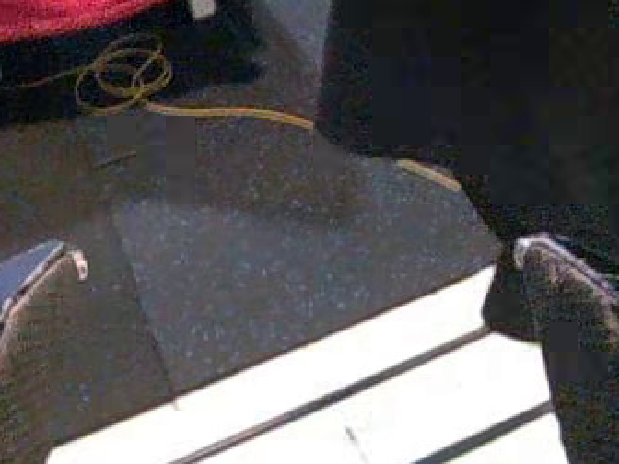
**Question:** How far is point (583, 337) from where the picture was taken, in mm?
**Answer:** 95 mm or so.

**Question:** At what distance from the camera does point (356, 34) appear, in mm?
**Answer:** Looks like 335 mm.

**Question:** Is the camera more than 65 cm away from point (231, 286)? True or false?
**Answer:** true

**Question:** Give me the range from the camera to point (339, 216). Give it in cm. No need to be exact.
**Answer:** It's about 112 cm away.

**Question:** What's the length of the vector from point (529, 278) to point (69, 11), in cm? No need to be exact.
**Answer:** Close to 110 cm.

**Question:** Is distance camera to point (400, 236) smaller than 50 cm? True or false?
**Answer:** false

